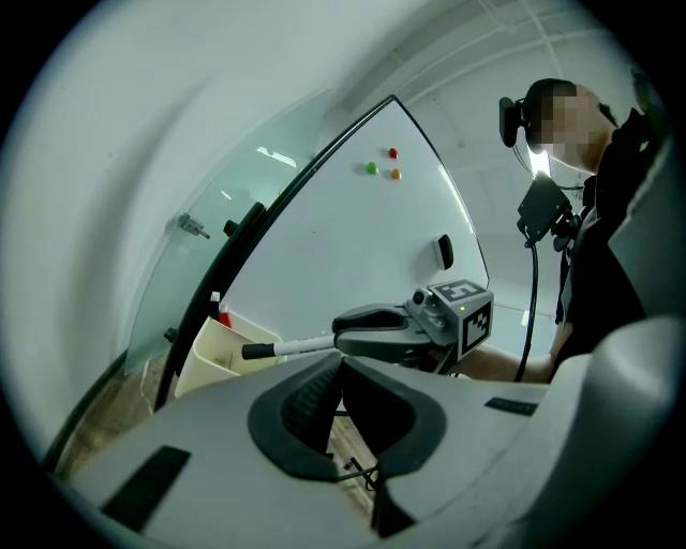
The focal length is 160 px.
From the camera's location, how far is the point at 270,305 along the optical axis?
248 mm

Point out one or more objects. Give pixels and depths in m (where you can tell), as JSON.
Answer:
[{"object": "marker", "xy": [289, 345], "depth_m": 0.155}, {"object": "bin", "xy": [209, 359]}]

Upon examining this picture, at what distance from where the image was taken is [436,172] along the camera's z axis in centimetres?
45.0

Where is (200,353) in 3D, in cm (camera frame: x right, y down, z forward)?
(-16.7, 9.4, 14.3)

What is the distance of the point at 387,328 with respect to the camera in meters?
0.173

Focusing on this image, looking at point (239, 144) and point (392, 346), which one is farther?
point (239, 144)

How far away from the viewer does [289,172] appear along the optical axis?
4.284 ft

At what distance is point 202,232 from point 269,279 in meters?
0.865

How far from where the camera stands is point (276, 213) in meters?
0.236

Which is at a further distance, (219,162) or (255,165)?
(255,165)

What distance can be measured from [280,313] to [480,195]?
321.6 cm

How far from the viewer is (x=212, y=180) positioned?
2.088 feet

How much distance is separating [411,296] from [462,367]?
0.247 metres

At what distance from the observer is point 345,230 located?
302 mm

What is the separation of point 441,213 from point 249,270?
55.8cm

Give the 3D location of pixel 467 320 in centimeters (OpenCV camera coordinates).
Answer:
(12.9, 4.8, 13.9)

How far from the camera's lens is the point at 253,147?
0.759 meters

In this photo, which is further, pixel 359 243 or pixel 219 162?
pixel 219 162
